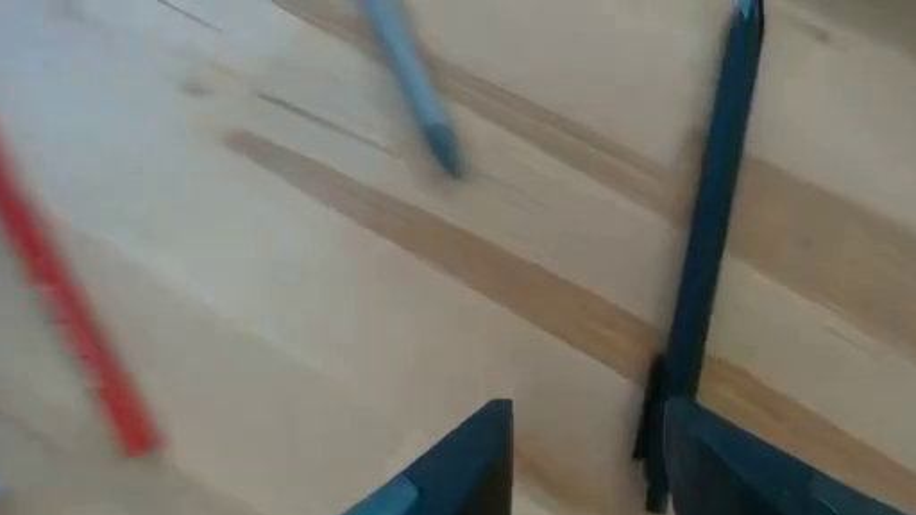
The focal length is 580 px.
[request] Which side of the photo, bottom or top, should a crop start from so that the grey stick @ <405, 81> disappears before the red pencil @ <56, 294>?
[reply] Top.
[request] Counting the grey stick @ <405, 81> and the red pencil @ <56, 294>, how many lie further right in the image than the red pencil @ <56, 294>: none or one?
[reply] One.
[request] To bring the red pencil @ <56, 294> to the middle of the view, should the viewport pan left or right?
[reply] Left.
[request] Does nudging the grey stick @ <405, 81> on its left side, as the camera sees it, move it closer or farther, relative to the dark pen @ <700, 269>?
[reply] Closer.
